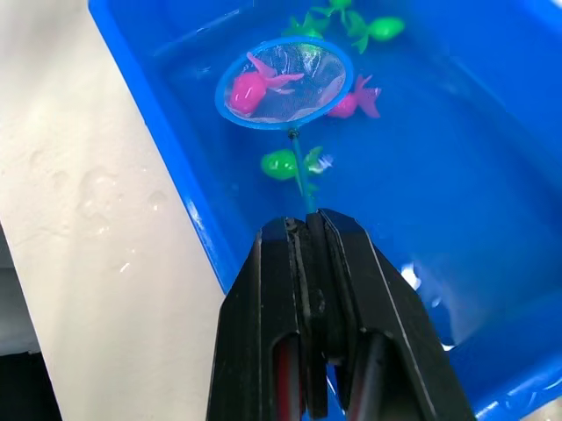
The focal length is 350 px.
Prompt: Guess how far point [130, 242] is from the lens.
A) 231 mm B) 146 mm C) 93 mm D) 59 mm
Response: A) 231 mm

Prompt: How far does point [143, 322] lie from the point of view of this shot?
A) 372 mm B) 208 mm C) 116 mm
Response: B) 208 mm

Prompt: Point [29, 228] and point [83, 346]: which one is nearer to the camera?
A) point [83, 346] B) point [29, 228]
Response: A) point [83, 346]

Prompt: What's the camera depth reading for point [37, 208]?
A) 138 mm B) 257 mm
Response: B) 257 mm

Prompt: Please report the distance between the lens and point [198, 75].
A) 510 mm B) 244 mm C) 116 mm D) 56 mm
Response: B) 244 mm

